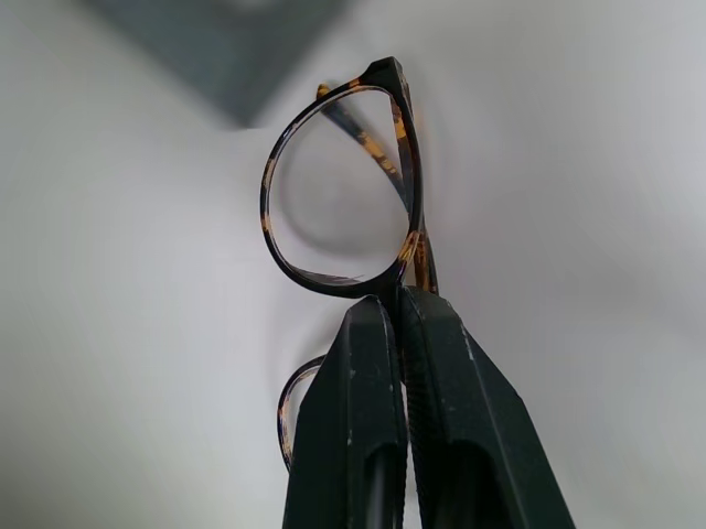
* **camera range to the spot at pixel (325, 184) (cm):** 13.0
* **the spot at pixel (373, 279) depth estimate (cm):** 10.5
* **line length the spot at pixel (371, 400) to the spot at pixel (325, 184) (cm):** 8.1
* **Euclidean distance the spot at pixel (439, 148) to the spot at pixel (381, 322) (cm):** 6.5
